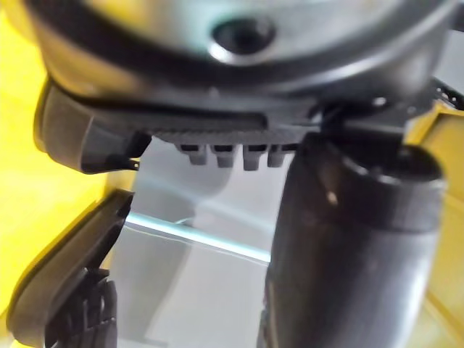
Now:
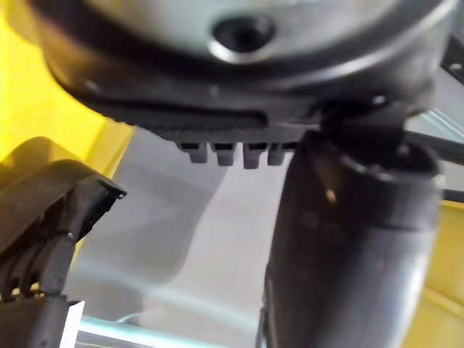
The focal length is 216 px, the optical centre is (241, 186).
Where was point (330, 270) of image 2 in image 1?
on the gripper
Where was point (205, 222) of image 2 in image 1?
hidden
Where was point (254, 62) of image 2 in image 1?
moved
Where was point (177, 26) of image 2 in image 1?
moved
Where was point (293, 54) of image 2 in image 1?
moved
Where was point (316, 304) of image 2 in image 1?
on the gripper
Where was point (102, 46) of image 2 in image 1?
on the gripper
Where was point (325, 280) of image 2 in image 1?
on the gripper
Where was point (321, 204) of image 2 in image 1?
on the gripper
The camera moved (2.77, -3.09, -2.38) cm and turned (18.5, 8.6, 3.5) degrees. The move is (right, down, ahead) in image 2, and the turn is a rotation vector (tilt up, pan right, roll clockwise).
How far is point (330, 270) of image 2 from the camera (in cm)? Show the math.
Match in image 1: it moves with the camera, so can't triangulate
Depth by eye: about 5.1 cm
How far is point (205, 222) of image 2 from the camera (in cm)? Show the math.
Match in image 1: hidden, so can't triangulate
Depth by eye: about 61.5 cm
